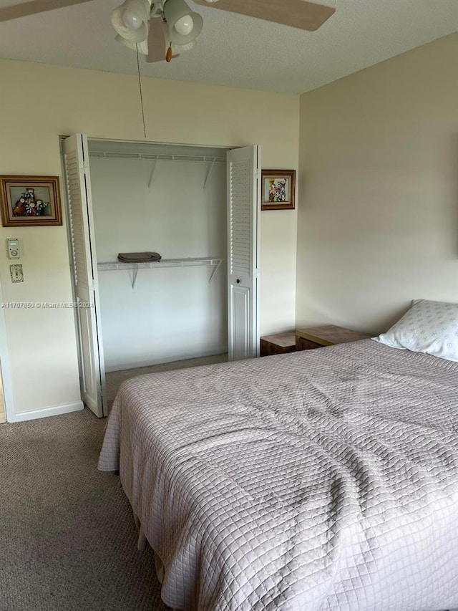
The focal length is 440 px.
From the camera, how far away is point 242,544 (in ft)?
3.89

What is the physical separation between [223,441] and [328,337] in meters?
1.98

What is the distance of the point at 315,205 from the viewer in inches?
158

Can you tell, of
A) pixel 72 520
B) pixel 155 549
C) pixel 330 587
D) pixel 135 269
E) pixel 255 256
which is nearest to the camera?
pixel 330 587

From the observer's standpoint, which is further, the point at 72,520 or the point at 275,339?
the point at 275,339

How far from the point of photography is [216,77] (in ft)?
11.3

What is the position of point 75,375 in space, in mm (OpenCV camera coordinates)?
(-1222, 558, 3529)

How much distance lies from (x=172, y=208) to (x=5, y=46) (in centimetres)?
200

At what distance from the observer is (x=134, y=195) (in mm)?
4246

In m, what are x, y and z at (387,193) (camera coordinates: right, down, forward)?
(1.17, -0.82, 3.27)

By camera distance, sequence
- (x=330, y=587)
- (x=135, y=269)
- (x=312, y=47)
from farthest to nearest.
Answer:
(x=135, y=269), (x=312, y=47), (x=330, y=587)

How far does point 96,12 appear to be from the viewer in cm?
233

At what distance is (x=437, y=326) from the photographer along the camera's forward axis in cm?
269

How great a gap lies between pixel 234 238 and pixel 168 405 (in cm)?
218

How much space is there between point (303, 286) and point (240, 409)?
8.24 ft

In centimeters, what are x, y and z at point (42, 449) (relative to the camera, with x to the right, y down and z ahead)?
(-125, 96, 297)

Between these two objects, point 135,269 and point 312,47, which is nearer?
point 312,47

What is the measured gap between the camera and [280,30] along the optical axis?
2.57m

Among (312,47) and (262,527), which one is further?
(312,47)

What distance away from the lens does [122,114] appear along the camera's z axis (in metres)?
3.37

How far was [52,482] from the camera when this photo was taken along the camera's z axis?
2.60 meters

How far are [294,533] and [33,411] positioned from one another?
2.77m

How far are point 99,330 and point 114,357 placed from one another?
3.98ft
